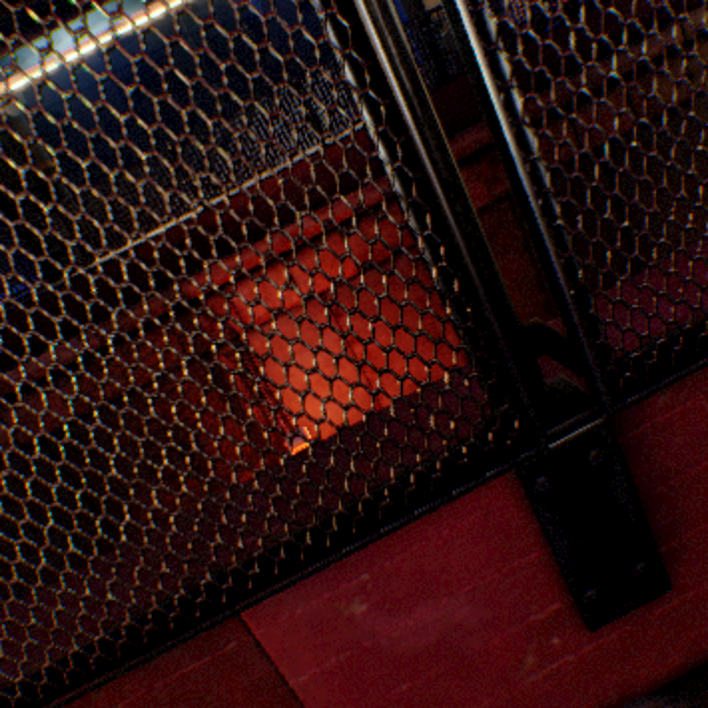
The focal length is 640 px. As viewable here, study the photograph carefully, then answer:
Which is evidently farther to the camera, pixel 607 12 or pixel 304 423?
pixel 304 423

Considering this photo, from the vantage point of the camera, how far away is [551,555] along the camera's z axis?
166cm

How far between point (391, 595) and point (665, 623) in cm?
81

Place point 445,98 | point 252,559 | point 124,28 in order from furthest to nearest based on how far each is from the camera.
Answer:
point 124,28 → point 445,98 → point 252,559

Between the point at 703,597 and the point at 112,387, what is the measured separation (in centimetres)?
1162

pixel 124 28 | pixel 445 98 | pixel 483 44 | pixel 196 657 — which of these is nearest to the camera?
pixel 483 44

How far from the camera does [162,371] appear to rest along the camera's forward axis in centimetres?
115

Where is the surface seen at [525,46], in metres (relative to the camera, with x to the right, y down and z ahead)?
(3.12, -5.63, 11.64)

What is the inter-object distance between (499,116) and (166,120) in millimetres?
44113

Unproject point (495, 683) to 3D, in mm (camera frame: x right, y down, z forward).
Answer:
(385, 899, 1767)

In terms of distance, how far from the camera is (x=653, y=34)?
112cm

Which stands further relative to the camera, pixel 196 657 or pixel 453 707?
pixel 453 707

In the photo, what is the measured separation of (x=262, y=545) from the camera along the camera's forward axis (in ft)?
4.25

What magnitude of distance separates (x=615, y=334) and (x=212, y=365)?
1133mm

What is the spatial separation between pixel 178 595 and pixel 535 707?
1.13m

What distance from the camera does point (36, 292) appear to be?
1066 mm

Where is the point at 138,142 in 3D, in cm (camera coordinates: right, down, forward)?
(-1390, -1362, 4063)

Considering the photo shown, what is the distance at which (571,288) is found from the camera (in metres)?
1.24

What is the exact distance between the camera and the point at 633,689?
1.87 m

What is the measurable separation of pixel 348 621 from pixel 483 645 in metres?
0.39

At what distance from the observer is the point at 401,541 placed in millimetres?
1569

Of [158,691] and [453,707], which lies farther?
[453,707]

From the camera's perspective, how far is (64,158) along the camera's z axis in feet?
132
